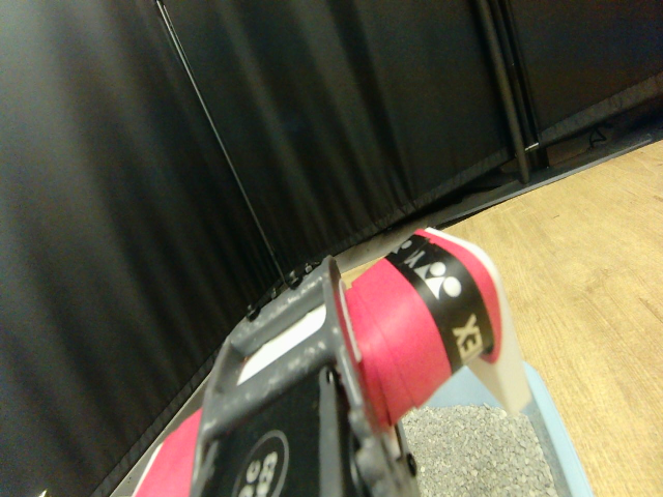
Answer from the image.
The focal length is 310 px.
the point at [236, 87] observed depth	66.6 centimetres.
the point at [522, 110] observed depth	54.1 centimetres.
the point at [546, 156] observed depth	55.6 centimetres.
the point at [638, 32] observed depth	47.3 centimetres.
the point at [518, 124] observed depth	54.9 centimetres.
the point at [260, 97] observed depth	66.2 centimetres.
